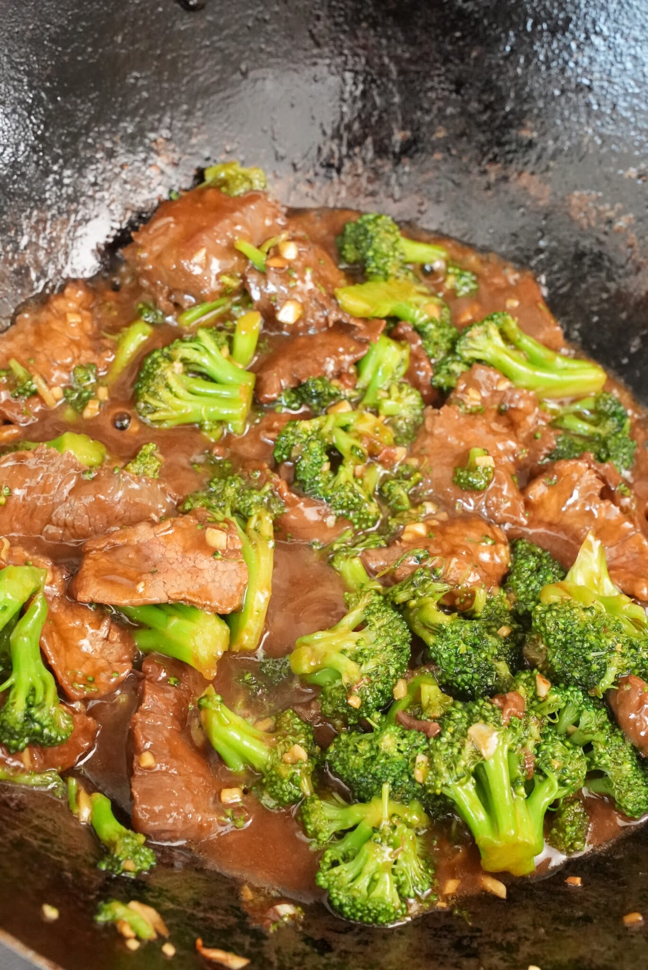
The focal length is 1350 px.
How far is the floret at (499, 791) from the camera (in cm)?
42.7
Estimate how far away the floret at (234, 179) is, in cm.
58.8
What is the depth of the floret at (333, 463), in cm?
52.0
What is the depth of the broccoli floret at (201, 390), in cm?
55.0
